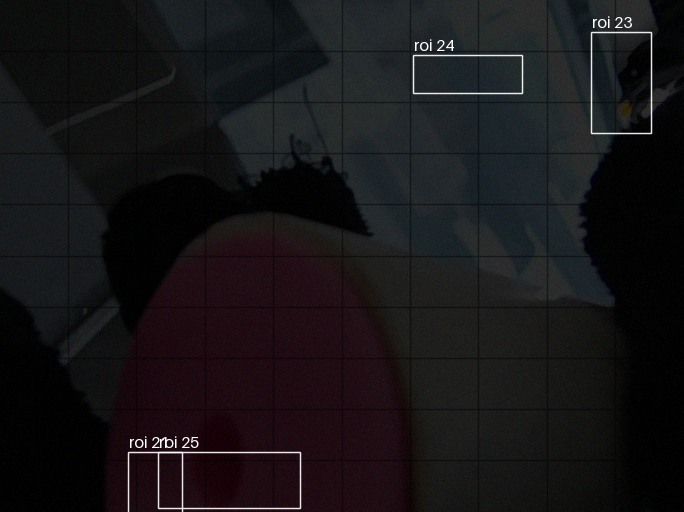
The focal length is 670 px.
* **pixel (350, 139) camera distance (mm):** 711
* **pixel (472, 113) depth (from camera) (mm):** 900
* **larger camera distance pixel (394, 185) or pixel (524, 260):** pixel (524, 260)
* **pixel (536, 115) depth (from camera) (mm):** 1021
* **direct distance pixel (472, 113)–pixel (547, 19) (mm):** 215
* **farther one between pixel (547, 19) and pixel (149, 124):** pixel (547, 19)
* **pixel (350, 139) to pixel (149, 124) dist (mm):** 234
